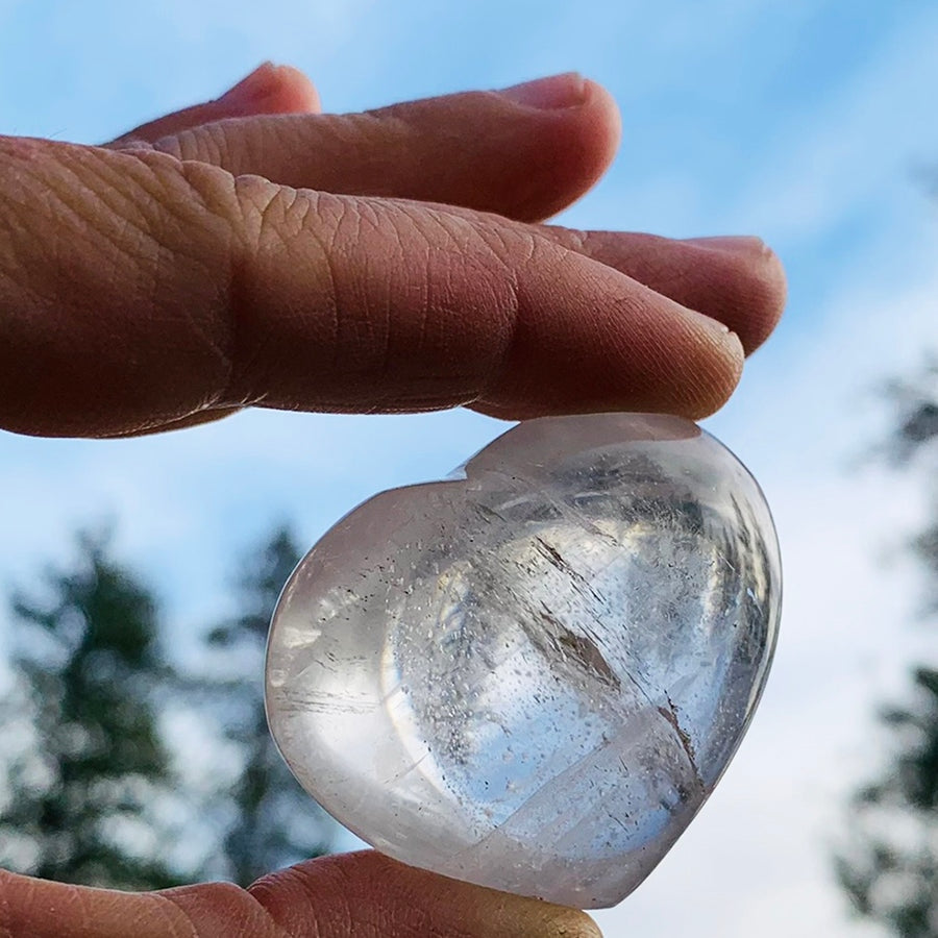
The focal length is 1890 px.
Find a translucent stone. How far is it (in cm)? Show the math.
Pixel: (534, 656)
Edges: (317, 797), (763, 501)
Span in pixels = sqrt((763 - 317)^2 + (797 - 501)^2) = 535 px
Actual span: about 4.9 cm
Distance = focal length * actual span / span in pixels = 1890 * 4.9 / 535 = 17.3 cm
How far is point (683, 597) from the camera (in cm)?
17.2
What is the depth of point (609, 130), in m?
0.211
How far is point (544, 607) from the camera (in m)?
0.171
